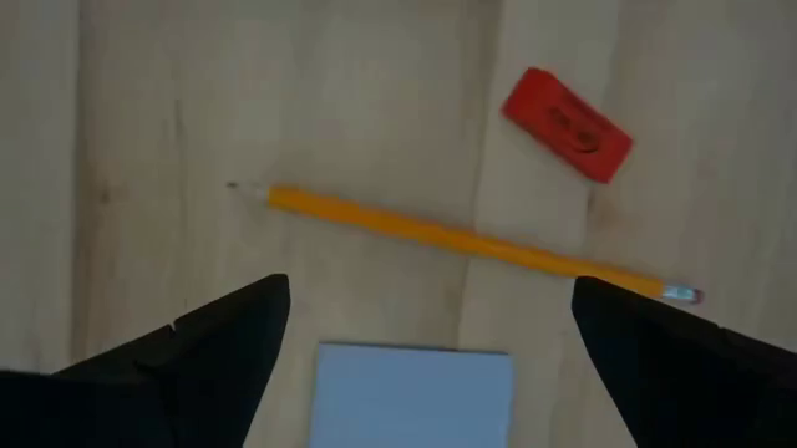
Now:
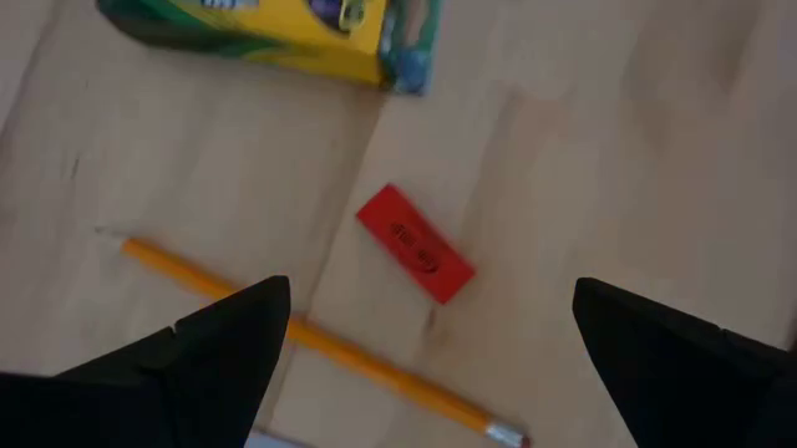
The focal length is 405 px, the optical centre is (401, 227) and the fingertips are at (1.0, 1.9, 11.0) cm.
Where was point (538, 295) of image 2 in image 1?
[691, 156]
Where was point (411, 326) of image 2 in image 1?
[575, 212]
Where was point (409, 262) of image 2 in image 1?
[565, 146]
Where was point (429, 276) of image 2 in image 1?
[587, 157]
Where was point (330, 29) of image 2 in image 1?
out of view
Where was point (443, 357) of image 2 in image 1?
[608, 237]
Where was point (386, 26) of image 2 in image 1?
out of view
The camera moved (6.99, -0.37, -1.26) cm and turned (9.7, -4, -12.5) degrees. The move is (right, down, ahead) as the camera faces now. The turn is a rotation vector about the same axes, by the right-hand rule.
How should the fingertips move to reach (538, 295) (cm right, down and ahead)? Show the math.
Match in image 1: (691, 156)
Lens distortion: small
Without the rotation = (691, 156) rotated by (-9.7, 4, 12.5) degrees = (737, 294)
Parallax in x = 737 - 538 = 199 px
Pixels from centre = 737 - 401 = 336 px
Depth = (focal length * move right - pixels from centre * move ahead) / parallax = (405 * 6.99 - 336 * (-1.26)) / 199 = (2830.95 - (-423.36)) / 199 = 3254.31 / 199 = 16.4 cm
Right of the camera = (x - centre x) * depth / focal length = (538 - 401) * 16.4 / 405 = 5.5 cm
Down from the camera = (y - centre y) * depth / focal length = (295 - 227) * 16.4 / 405 = 2.8 cm
From the fingertips = (right, down, depth) - fingertips = (5.5, 2.8, 16.4) - (1.0, 1.9, 11.0) = (4.5, 0.9, 5.4) cm
Would the fingertips close on that exact spot? no
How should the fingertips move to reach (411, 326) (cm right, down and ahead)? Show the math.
Match in image 1: (575, 212)
Lens distortion: small
Without the rotation = (575, 212) rotated by (-9.7, 4, 12.5) degrees = (604, 324)
Parallax in x = 604 - 411 = 193 px
Pixels from centre = 604 - 401 = 203 px
Depth = (focal length * move right - pixels from centre * move ahead) / parallax = (405 * 6.99 - 203 * (-1.26)) / 193 = (2830.95 - (-255.78)) / 193 = 3086.73 / 193 = 16.0 cm
Right of the camera = (x - centre x) * depth / focal length = (411 - 401) * 16.0 / 405 = 0.4 cm
Down from the camera = (y - centre y) * depth / focal length = (326 - 227) * 16.0 / 405 = 3.9 cm
From the fingertips = (right, down, depth) - fingertips = (0.4, 3.9, 16.0) - (1.0, 1.9, 11.0) = (-0.6, 2.0, 5.0) cm
Would the fingertips close on that exact spot? no
